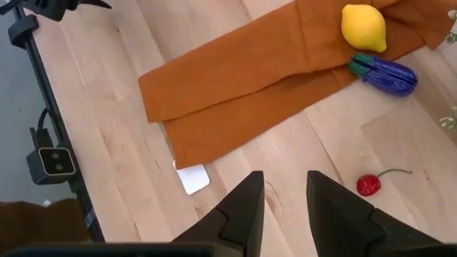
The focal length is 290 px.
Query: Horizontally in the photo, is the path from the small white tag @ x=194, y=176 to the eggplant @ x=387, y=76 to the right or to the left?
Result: right
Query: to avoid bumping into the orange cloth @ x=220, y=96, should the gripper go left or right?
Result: right
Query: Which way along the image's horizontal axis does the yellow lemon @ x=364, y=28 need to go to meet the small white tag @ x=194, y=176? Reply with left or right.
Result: left
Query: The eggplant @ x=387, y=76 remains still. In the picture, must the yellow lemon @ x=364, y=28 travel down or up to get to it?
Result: down
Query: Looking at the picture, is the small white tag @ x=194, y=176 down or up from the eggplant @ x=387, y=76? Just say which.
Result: down
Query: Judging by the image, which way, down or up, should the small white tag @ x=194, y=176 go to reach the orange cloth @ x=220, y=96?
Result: up
